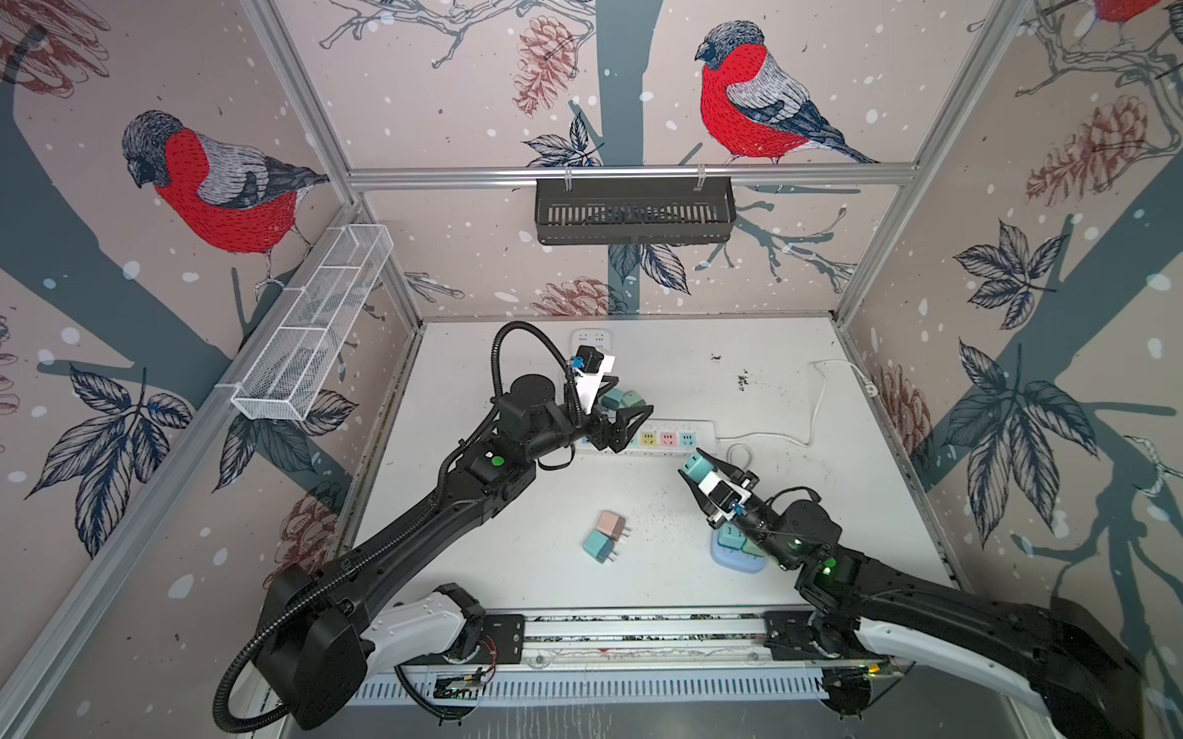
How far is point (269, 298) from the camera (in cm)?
76.3
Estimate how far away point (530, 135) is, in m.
0.92
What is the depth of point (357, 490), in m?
0.98
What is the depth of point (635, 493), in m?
0.92
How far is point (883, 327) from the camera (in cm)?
111.3
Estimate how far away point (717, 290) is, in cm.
121.9
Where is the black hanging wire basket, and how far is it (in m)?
(570, 212), 0.958 m
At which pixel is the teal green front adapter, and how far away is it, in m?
(602, 548), 0.822 m
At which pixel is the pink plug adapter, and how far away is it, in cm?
(611, 524), 84.9 cm
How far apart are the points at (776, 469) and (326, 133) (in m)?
1.12
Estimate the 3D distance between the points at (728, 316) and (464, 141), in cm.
80.2
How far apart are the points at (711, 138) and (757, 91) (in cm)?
11.3
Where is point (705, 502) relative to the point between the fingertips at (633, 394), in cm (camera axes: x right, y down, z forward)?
10.5, 15.8, -4.5
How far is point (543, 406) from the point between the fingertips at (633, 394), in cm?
20.5
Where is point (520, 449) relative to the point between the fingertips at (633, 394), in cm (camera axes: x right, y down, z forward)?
-15.4, 5.8, -14.3
